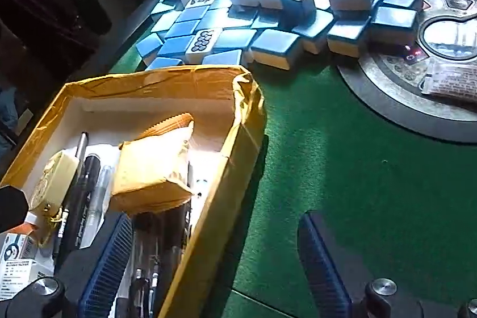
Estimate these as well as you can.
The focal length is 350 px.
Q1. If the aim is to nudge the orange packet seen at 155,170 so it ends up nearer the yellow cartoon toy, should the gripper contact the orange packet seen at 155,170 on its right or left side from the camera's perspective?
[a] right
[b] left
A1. a

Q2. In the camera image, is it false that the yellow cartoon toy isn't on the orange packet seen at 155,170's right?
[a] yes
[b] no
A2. b

